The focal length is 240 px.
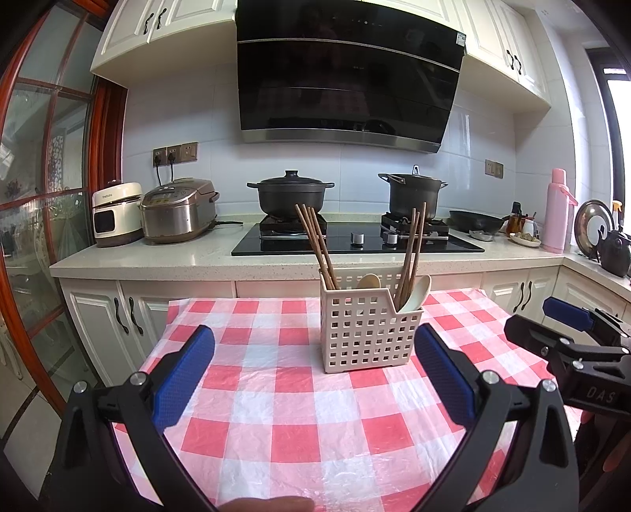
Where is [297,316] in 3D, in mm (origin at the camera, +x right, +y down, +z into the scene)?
(-37, 124, 522)

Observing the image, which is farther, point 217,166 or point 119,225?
point 217,166

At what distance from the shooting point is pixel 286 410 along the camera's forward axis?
0.913 feet

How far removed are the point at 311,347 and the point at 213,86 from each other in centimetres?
119.6

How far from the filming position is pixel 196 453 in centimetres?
19.3

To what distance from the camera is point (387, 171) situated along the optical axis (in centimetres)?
109.5

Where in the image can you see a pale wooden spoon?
(369, 281)

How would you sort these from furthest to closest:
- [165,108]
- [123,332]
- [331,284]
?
1. [165,108]
2. [123,332]
3. [331,284]

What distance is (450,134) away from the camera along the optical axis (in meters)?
1.04

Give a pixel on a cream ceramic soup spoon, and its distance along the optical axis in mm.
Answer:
(416, 293), 346 mm

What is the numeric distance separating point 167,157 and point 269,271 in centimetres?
91.2

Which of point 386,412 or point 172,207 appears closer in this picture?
point 386,412

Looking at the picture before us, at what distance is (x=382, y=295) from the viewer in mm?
308

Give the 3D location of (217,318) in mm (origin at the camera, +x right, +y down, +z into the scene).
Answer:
(-213, 131, 495)

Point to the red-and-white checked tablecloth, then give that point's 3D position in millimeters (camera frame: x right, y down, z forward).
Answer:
(276,413), at (-50, 204, 272)

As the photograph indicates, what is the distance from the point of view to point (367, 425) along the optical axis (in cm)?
25.1

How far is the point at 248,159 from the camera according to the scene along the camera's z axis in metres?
1.03

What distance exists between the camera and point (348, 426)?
251 mm

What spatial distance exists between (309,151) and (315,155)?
3.5cm

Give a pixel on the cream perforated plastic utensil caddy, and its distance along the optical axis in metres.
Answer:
(369, 329), 0.325 metres

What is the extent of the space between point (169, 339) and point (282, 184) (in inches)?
21.20
